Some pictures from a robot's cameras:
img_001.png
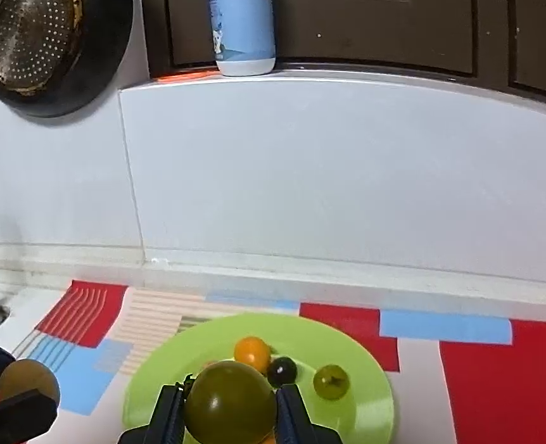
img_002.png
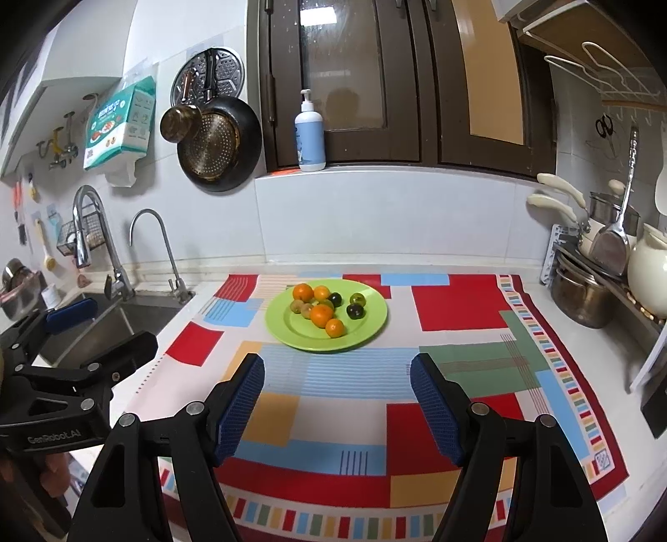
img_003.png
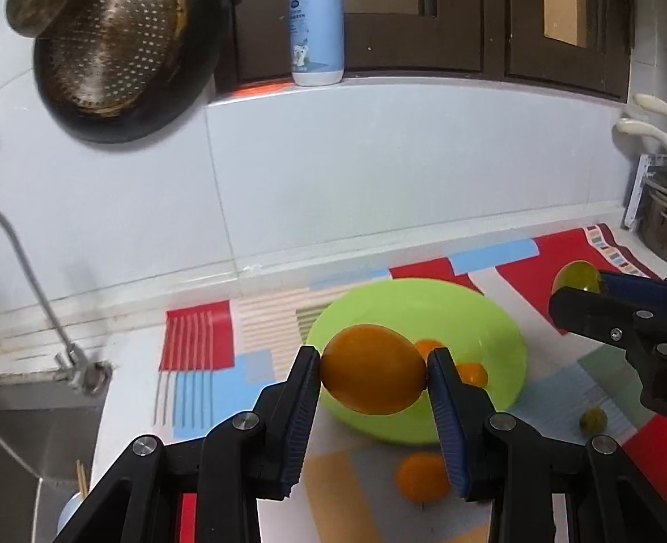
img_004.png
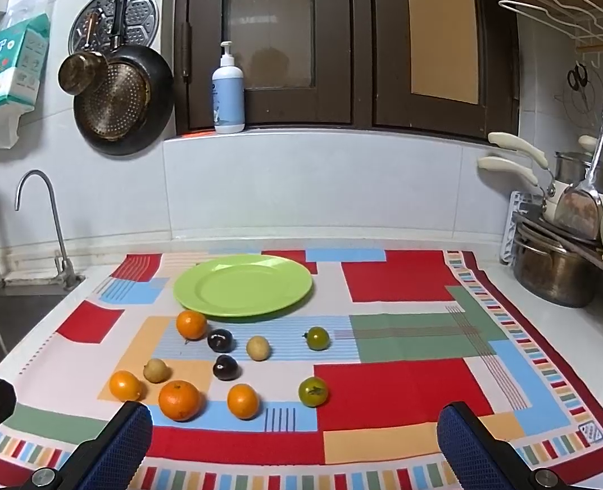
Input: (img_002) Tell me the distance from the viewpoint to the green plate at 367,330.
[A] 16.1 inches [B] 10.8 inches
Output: A
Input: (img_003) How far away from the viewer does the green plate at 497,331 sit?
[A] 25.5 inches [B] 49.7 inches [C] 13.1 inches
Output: C
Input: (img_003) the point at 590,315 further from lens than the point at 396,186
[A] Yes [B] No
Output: B
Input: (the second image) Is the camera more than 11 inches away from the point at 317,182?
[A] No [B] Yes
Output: B
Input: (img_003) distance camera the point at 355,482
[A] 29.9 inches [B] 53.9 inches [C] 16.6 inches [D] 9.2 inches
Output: D
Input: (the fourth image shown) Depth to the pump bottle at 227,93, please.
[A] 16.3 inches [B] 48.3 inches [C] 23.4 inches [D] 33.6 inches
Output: C
